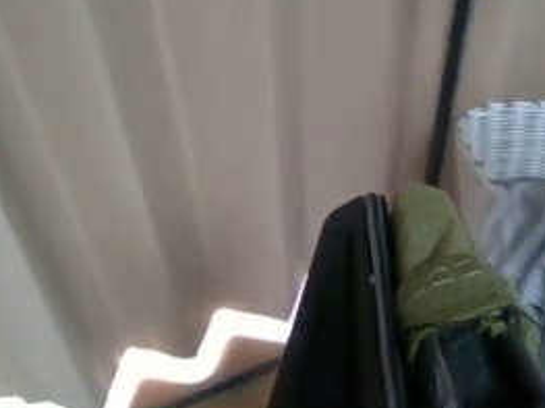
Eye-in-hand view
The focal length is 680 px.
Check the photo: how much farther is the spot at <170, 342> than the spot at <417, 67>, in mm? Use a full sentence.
Seen from the camera, the spot at <170, 342> lies further off than the spot at <417, 67> by about 178 mm.
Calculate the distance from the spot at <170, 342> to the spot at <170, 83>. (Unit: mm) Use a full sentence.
The distance from the spot at <170, 342> to the spot at <170, 83> is 476 mm.
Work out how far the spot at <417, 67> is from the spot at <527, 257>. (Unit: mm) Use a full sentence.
Measured point to point, the spot at <417, 67> and the spot at <527, 257> are 354 mm apart.
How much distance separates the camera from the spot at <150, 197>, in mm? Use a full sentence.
Relative to the camera, the spot at <150, 197> sits at a depth of 928 mm.
